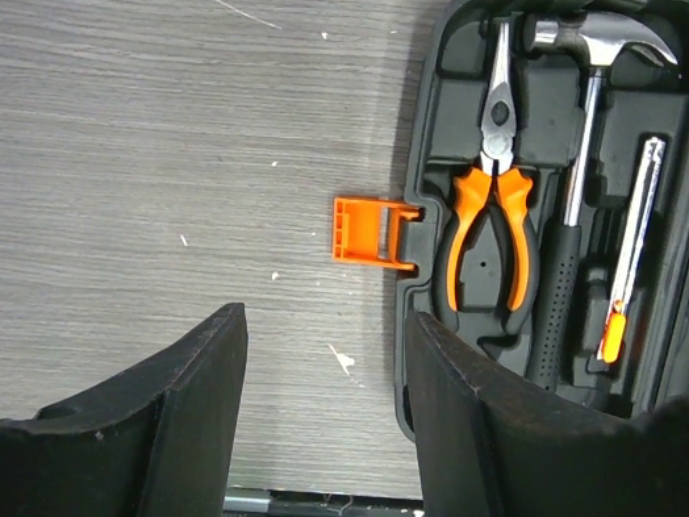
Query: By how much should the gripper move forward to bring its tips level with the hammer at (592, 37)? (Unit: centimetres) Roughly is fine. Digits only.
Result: 16
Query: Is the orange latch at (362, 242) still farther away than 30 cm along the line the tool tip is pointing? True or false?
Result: False.
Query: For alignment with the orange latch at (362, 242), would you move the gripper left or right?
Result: right
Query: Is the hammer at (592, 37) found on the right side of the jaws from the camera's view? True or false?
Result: True.
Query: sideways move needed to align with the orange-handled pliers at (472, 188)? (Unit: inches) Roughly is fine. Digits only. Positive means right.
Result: 3
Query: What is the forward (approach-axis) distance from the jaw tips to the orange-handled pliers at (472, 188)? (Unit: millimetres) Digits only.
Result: 116
